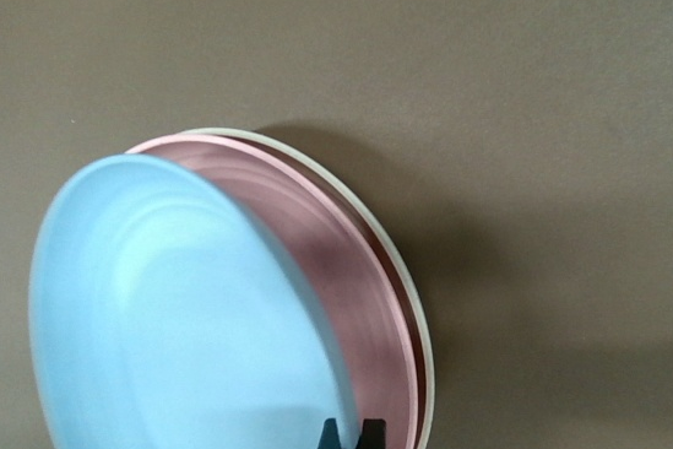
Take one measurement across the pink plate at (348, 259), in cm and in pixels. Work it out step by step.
Actual size ≈ 13.5 cm
Opposite edges: (209, 135), (432, 400)
Size in the image = √((432 - 209)² + (400 - 135)²) = 346 px
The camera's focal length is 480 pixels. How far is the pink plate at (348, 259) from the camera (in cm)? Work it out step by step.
Depth = focal length × actual size / size in the image = 480 × 13.5 / 346 = 18.7 cm
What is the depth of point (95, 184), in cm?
18.2
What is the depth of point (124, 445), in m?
0.231
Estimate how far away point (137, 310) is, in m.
0.217
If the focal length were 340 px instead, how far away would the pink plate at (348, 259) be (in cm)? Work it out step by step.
Depth = focal length × actual size / size in the image = 340 × 13.5 / 346 = 13.3 cm
